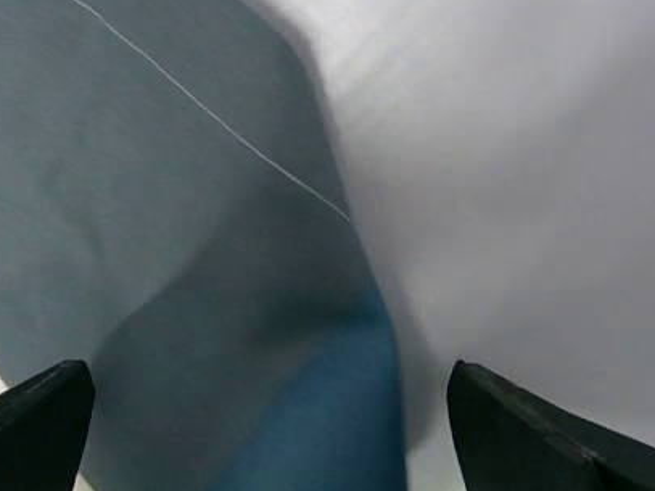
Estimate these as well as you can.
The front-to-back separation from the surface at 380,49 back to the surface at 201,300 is 2.2 cm.
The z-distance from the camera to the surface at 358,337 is 14.5 cm.
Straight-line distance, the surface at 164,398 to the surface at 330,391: 4.5 cm.
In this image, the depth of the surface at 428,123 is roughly 13.1 cm.
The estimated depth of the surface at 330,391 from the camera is 14.5 cm.
